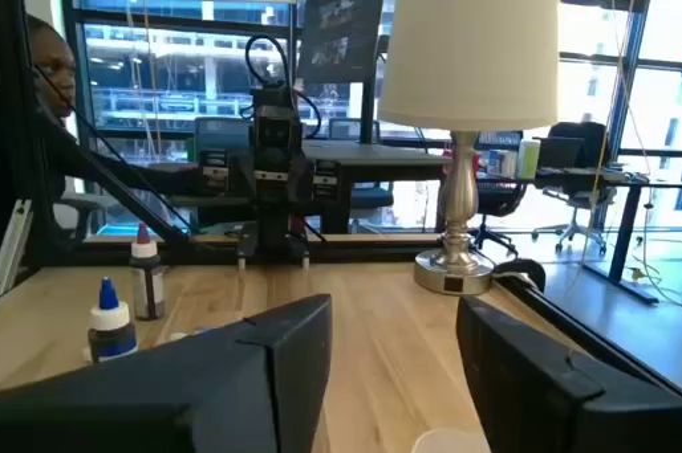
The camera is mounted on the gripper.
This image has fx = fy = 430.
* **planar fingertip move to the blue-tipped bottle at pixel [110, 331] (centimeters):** 20.6 left, then 13.0 down
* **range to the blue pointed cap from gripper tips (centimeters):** 31.1
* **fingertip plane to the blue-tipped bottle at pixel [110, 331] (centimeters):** 19.2
